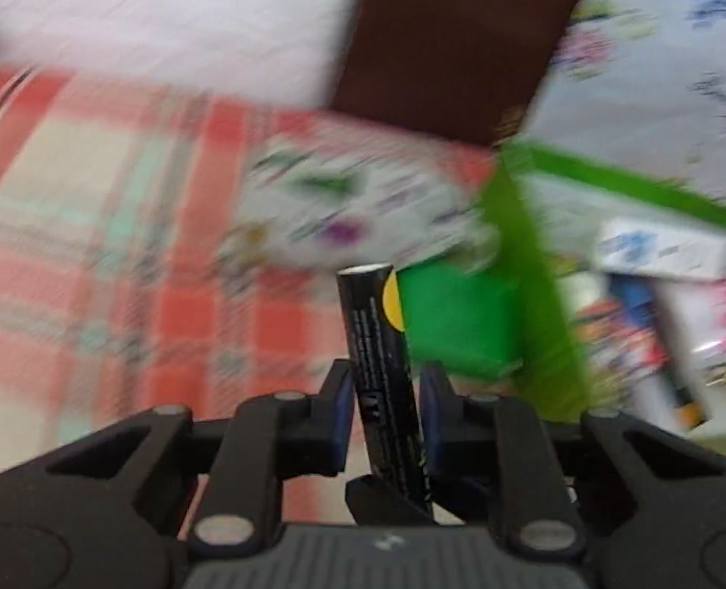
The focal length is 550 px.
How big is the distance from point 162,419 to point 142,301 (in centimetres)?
17.6

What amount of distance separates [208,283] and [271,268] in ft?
0.119

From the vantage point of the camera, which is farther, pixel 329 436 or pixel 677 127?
pixel 677 127

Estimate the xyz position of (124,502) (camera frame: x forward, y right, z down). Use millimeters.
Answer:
(66, -32, 29)

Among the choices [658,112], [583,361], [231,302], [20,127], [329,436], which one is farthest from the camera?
[658,112]

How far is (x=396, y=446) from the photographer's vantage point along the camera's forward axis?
13.3 centimetres

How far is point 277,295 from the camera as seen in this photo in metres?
0.281

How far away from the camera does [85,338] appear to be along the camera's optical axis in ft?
0.754

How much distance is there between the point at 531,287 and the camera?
0.902ft

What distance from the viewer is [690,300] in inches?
12.46

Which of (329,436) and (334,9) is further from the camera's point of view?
(334,9)

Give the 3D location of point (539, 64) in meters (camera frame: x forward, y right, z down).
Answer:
(0.386, 0.138, -0.179)

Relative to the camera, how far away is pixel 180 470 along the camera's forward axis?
8.7cm

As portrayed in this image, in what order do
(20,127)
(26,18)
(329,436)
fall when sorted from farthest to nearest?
(26,18)
(20,127)
(329,436)

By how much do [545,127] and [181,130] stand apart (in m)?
0.297

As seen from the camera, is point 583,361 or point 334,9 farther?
point 334,9

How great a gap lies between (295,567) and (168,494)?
0.033 m

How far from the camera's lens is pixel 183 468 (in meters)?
0.089

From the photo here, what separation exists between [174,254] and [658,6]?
40.0 centimetres

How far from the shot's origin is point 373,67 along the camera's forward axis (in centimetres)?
38.7

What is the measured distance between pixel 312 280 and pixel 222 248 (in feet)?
0.167

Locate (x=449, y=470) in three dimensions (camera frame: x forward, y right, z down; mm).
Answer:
(97, 16, 33)

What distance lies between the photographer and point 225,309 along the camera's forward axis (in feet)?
0.872
